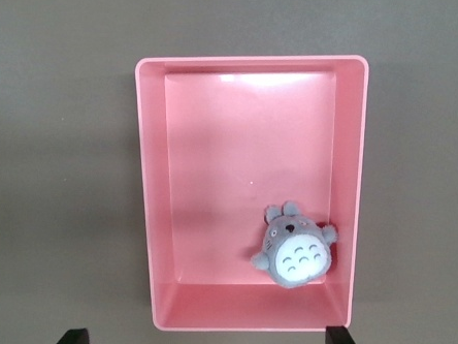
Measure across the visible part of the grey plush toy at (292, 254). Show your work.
Actual size ≈ 9.4 cm
Opposite edges: (283, 287), (304, 216)
Apparent size = sqrt((304 - 283)^2 + (287 - 216)^2) = 74 px
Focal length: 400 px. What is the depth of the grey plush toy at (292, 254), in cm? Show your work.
Depth = focal length * actual size / apparent size = 400 * 9.4 / 74 = 50.8 cm
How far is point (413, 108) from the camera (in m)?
0.509
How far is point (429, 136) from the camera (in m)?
0.518
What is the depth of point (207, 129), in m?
0.524
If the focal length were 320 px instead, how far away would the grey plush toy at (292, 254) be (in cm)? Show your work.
Depth = focal length * actual size / apparent size = 320 * 9.4 / 74 = 40.6 cm
